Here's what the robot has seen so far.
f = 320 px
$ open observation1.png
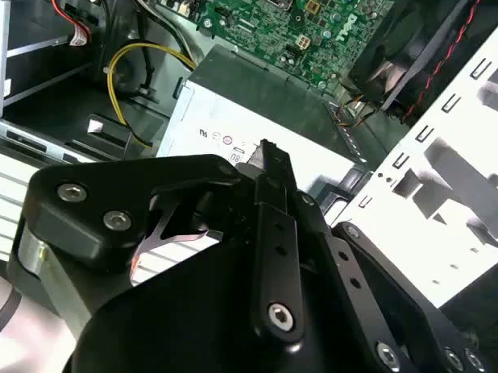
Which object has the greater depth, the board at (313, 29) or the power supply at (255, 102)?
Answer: board
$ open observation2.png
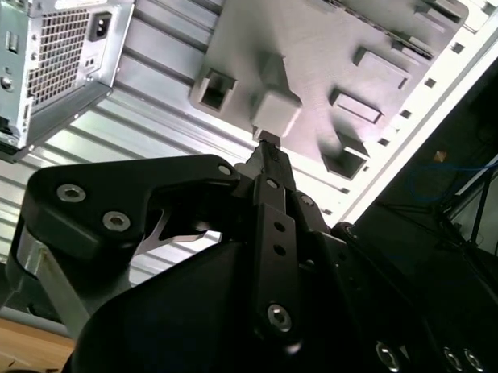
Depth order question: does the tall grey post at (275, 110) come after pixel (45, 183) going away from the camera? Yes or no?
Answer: yes
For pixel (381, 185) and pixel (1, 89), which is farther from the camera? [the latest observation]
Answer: pixel (381, 185)
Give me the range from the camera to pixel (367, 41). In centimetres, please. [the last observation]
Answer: 31.6
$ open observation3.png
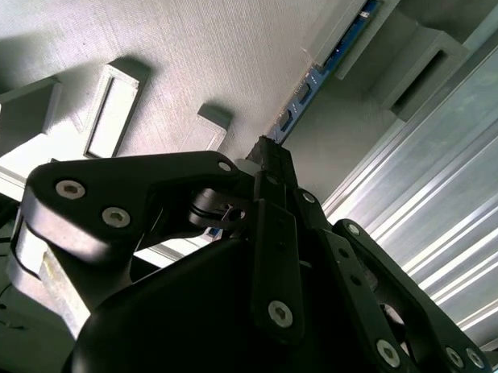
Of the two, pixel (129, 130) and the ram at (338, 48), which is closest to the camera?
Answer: ram at (338, 48)
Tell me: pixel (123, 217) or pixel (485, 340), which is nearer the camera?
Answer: pixel (123, 217)
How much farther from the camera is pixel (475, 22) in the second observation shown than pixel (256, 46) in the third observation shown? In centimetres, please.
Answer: 16.1
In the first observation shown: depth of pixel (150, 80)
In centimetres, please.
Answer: 34.9
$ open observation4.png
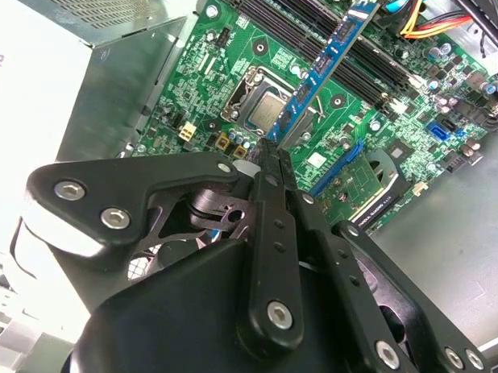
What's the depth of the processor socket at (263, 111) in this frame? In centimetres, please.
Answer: 26.2
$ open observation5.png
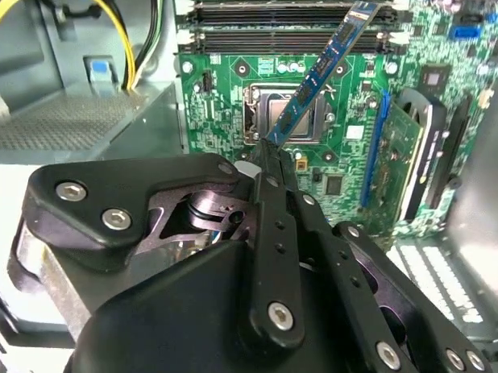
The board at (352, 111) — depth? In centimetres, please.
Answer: 26.2
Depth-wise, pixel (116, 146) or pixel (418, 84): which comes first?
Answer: pixel (116, 146)
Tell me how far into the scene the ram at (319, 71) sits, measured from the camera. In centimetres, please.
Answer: 17.4
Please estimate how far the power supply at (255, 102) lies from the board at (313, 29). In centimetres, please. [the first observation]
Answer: 13.6
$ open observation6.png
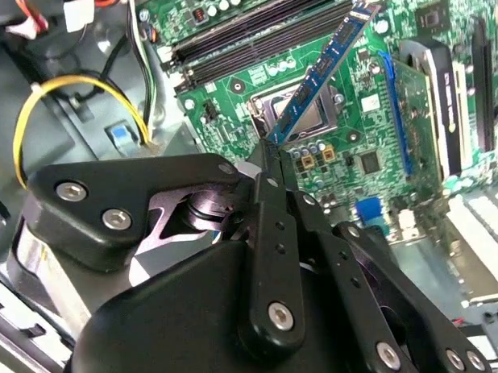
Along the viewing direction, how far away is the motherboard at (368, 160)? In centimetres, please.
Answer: 28.2
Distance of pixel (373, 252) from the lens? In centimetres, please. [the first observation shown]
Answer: 11.5
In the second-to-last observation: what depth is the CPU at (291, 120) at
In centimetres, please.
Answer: 17.8
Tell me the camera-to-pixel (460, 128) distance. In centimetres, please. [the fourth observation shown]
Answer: 26.0
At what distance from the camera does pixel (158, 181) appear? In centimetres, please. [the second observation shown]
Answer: 9.5
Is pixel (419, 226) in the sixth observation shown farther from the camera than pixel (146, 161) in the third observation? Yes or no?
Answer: yes
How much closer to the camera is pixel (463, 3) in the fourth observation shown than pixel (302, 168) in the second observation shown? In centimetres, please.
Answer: 22.4
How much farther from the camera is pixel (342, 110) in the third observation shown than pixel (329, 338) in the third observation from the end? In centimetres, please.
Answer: 8.7
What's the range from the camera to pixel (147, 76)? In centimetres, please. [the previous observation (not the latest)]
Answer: 26.8
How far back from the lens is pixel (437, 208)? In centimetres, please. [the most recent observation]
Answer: 23.3
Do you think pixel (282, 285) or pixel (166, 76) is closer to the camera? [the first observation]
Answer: pixel (282, 285)
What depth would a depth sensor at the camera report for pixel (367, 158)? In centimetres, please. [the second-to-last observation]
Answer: 28.0
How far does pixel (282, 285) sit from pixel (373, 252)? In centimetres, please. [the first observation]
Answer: 5.4
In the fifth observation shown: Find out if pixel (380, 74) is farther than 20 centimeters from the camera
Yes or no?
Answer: yes
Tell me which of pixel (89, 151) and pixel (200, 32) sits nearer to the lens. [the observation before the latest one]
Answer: pixel (89, 151)
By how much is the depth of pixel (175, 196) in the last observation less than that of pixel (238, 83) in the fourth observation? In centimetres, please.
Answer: 15.6
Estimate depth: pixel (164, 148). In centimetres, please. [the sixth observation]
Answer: 24.0
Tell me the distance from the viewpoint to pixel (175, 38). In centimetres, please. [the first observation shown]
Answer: 31.0
